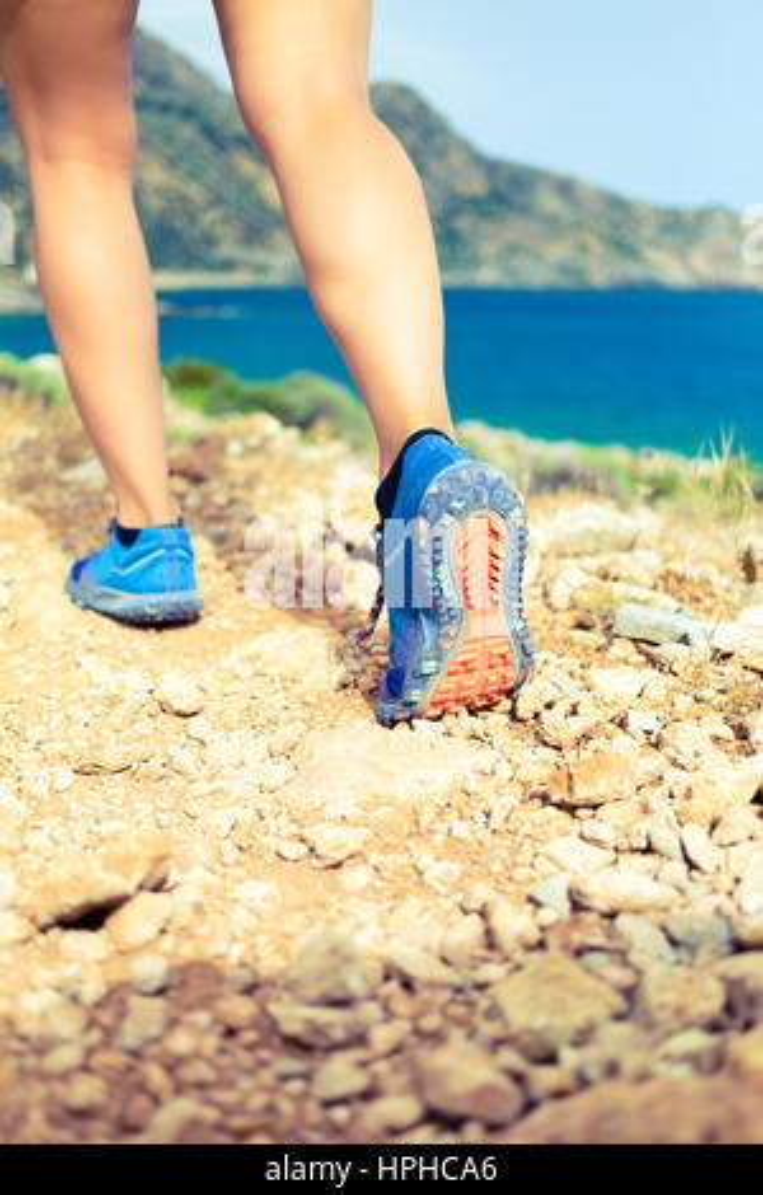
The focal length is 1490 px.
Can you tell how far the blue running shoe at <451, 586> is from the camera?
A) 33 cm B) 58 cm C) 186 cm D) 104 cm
D)
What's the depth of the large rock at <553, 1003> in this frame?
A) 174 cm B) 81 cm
B)
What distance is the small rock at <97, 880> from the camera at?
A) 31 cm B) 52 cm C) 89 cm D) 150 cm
C)
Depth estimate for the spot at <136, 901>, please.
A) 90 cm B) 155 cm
A)
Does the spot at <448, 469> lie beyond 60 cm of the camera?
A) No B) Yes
B)
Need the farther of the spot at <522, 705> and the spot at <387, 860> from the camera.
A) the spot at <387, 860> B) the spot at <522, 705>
B)
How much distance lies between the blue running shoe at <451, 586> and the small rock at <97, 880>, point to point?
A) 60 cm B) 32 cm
B)
